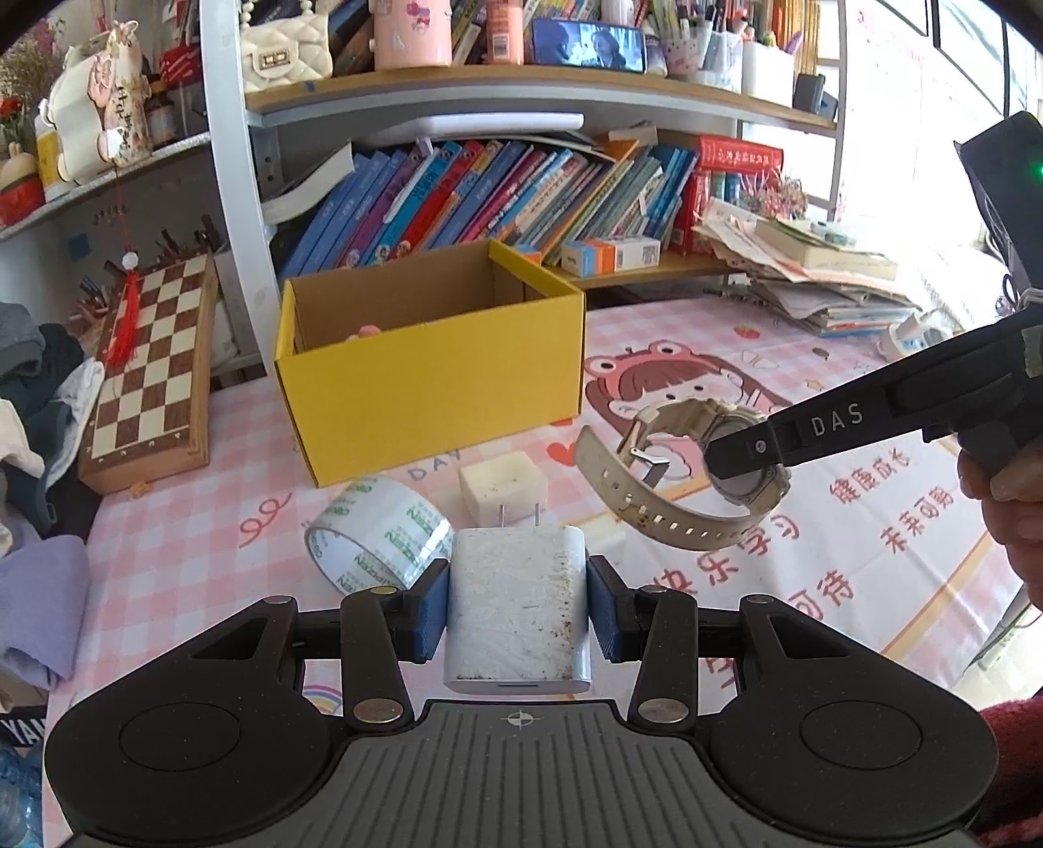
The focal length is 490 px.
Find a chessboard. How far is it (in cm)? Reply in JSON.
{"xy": [156, 378], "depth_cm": 38.1}
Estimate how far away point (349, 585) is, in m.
0.283
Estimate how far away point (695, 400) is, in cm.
21.0
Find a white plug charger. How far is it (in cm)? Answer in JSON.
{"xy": [517, 606], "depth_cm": 12.6}
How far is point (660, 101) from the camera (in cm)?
60.1
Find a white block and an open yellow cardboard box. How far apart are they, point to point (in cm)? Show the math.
White block: pixel (502, 486), depth ≈ 33.1 cm
Open yellow cardboard box: pixel (429, 385), depth ≈ 36.0 cm
Gap in the image plane ≈ 9.2 cm
Depth gap = 36.0 - 33.1 = 2.9 cm
Distance = √(gap in the image plane² + depth gap²) = √(9.2² + 2.9²) = 9.6 cm
